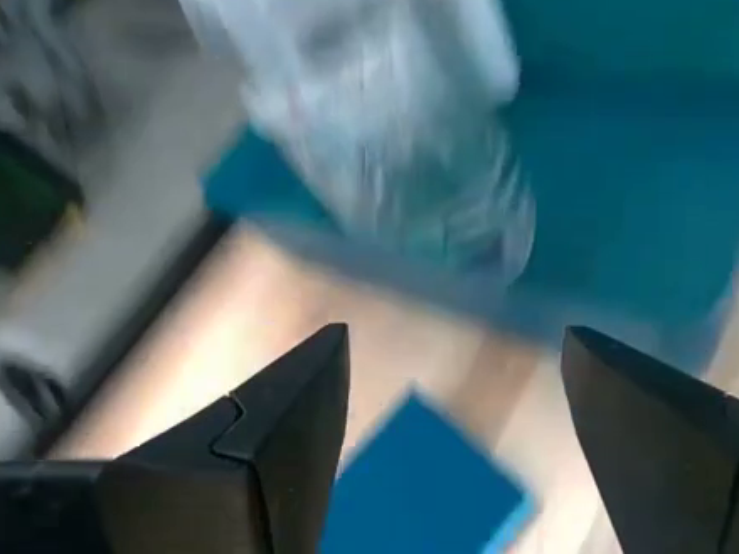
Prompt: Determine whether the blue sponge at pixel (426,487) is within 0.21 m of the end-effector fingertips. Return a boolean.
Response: True

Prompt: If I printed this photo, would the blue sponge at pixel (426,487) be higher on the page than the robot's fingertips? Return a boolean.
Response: False

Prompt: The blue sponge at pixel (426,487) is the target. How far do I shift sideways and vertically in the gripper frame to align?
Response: Left by 0.005 m / down by 0.100 m

